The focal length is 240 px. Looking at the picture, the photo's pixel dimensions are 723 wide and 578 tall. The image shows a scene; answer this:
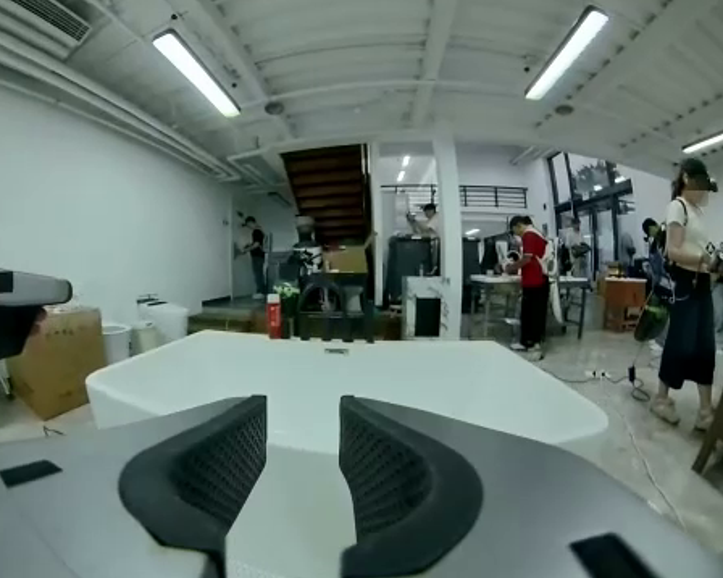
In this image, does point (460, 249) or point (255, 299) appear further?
point (255, 299)

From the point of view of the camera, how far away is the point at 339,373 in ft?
2.887

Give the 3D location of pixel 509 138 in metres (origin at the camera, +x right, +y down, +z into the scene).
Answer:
(2.112, -2.012, 2.923)

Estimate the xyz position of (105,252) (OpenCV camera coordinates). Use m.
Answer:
(-2.549, -0.363, 1.633)

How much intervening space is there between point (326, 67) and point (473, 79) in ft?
5.045

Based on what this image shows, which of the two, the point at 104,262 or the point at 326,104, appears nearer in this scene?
the point at 104,262

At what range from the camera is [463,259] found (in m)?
3.254

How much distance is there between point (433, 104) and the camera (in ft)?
8.414

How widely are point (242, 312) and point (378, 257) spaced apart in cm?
203.0

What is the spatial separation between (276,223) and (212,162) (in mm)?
2006

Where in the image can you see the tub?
(410, 378)

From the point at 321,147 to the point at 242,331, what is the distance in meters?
2.908

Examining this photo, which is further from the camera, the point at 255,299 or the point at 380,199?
the point at 255,299

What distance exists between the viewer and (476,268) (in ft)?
10.775

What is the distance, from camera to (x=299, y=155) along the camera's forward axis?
3399 millimetres

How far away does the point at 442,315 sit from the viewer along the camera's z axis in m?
2.585

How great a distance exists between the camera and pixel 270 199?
15.164ft

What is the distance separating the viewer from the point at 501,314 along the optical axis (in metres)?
3.192
